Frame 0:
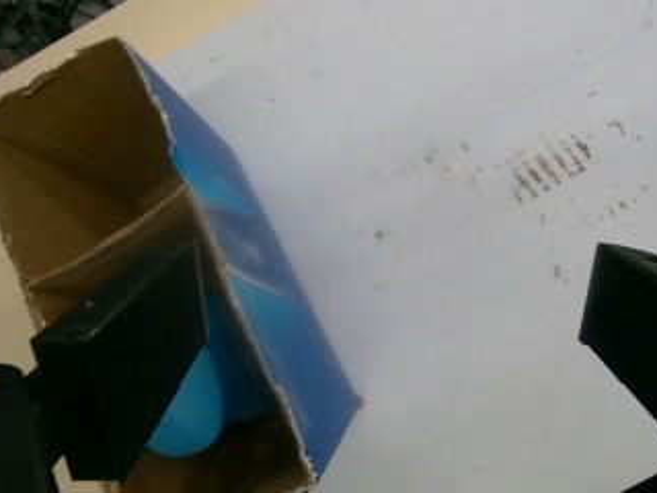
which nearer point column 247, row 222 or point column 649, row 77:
point column 247, row 222
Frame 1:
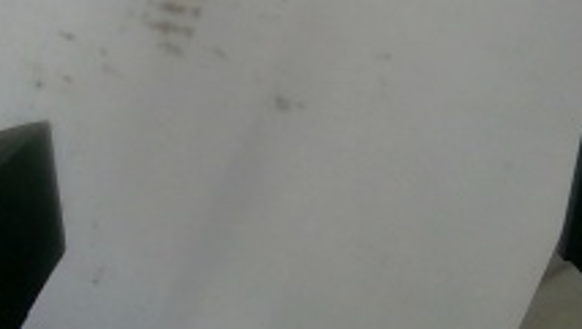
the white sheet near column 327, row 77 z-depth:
31.8 centimeters
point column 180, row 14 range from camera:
31.6 centimeters
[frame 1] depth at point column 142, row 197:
32.4 centimeters
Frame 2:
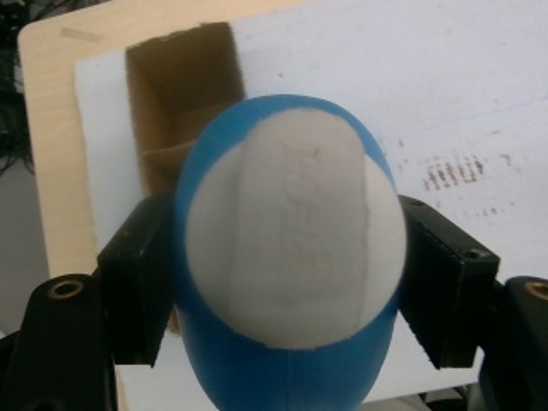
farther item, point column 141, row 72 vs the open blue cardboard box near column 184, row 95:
the open blue cardboard box near column 184, row 95
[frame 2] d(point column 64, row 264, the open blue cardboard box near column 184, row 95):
28.2 centimeters
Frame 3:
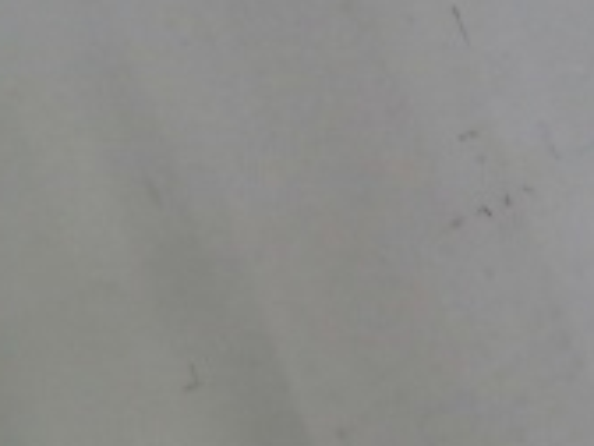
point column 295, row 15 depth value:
27.0 centimeters
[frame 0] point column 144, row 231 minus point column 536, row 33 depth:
-14.1 centimeters
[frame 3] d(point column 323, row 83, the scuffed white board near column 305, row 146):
2.4 centimeters
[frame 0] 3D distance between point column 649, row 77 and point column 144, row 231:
39.9 centimeters
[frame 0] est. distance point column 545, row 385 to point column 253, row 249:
24.3 centimeters
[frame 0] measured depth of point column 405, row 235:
36.4 centimeters
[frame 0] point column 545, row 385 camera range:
33.4 centimeters
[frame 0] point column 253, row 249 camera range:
28.1 centimeters
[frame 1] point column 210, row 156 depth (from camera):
32.2 centimeters
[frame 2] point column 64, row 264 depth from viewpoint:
48.2 centimeters
